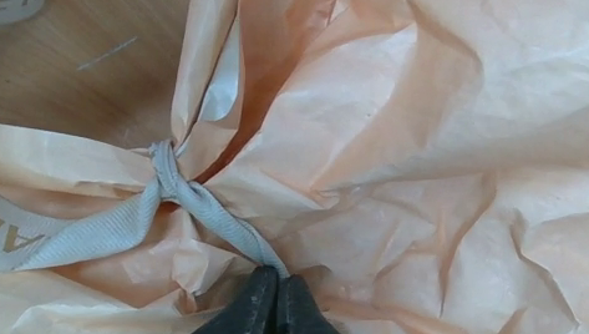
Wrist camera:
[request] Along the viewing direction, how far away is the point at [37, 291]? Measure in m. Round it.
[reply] 0.15m.
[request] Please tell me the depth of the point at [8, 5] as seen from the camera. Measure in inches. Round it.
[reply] 7in.
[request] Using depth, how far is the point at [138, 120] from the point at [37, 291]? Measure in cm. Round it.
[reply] 6cm.
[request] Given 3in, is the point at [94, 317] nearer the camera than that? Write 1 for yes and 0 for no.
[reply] 0
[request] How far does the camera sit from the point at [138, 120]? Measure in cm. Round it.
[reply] 18cm.
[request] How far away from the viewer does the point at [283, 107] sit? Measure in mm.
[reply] 129mm.
